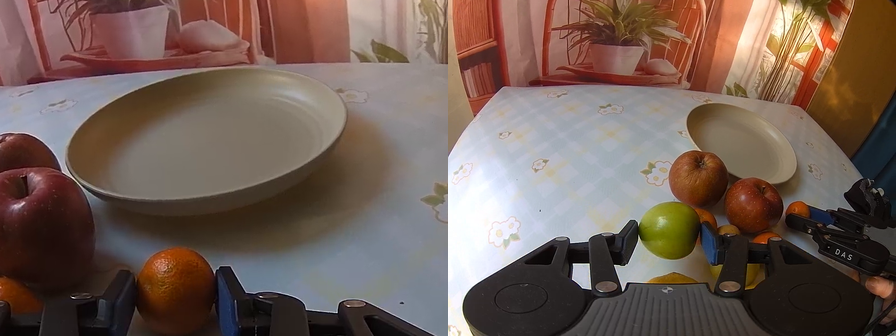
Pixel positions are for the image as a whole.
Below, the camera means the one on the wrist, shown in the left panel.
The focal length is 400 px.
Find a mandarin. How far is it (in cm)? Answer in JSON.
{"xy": [176, 290], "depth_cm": 12.9}
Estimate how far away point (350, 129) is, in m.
0.272
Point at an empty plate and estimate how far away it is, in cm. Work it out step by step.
Position in the image: (321, 111)
Edge pixels: (66, 166), (346, 119)
Span in the image = √((346 − 66)² + (166 − 119)²) = 284 px
True span ≈ 18.2 cm
Distance from the camera = focal length × true span ÷ span in the image = 400 × 18.2 ÷ 284 = 25.6 cm
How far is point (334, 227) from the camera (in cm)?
19.4
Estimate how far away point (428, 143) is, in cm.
23.7
